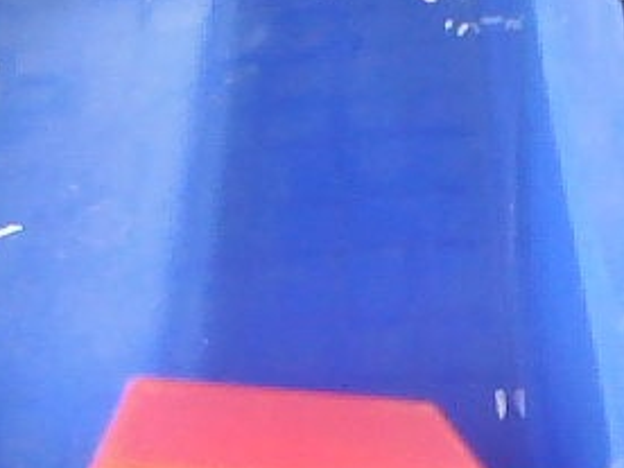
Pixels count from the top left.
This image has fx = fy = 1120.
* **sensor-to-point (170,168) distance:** 487mm
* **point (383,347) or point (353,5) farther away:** point (353,5)
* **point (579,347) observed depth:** 214mm
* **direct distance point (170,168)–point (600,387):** 324mm
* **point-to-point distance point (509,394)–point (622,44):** 172mm
